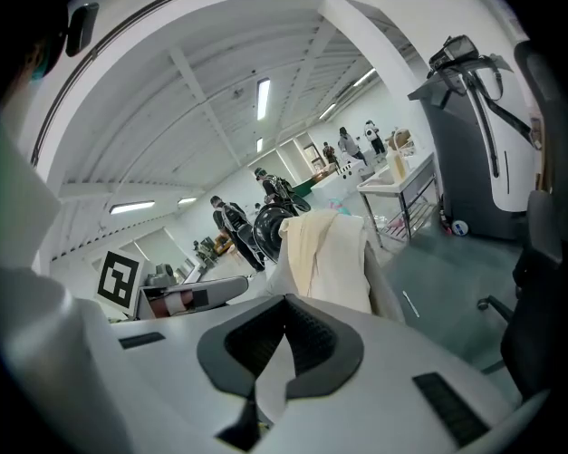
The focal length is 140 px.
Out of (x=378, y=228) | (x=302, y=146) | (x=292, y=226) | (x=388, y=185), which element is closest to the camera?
(x=292, y=226)

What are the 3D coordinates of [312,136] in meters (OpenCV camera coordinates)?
(1.260, -3.990, 5.318)

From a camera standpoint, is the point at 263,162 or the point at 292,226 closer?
the point at 292,226

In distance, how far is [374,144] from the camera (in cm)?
371.0

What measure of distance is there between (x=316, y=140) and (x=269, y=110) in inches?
125.74

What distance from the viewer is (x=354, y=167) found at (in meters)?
3.007

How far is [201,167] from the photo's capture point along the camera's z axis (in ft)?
11.248

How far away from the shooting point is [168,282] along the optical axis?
139 millimetres

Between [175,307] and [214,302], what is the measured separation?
0.047 m

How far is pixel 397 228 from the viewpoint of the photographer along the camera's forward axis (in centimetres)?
115.1

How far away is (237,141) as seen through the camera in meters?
3.530

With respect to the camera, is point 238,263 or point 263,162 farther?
point 263,162

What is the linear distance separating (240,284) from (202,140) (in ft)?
11.160

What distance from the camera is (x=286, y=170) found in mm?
5218

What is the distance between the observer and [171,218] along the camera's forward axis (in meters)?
4.707

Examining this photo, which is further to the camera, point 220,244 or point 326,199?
point 220,244

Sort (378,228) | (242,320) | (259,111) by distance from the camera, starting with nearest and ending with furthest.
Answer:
1. (242,320)
2. (378,228)
3. (259,111)

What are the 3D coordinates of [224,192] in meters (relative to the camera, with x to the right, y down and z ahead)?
(-2.263, -1.302, 4.884)

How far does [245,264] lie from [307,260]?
3.278m

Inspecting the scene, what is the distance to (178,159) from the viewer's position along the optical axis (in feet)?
7.753

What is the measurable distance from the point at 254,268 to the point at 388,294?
9.650 ft

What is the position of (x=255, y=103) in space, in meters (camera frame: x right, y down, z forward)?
(-0.604, -2.603, 2.295)

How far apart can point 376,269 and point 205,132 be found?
3293 mm
